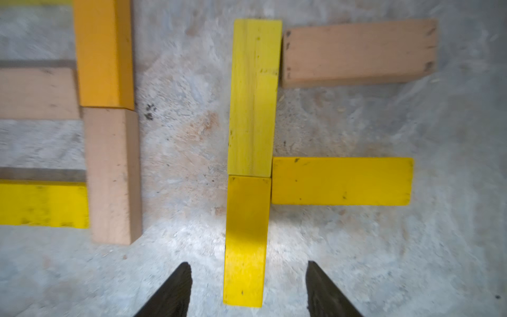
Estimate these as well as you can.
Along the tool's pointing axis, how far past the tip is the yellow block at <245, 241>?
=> about 2.9 centimetres
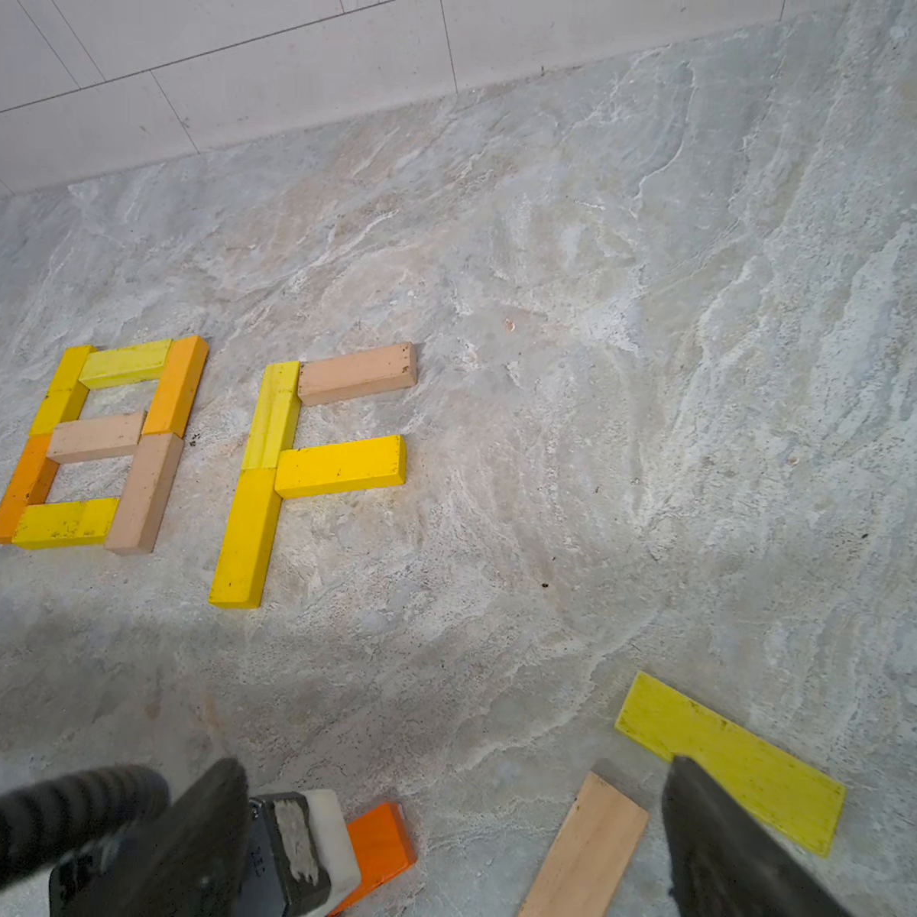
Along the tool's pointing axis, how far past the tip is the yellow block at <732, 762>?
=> about 9.2 centimetres
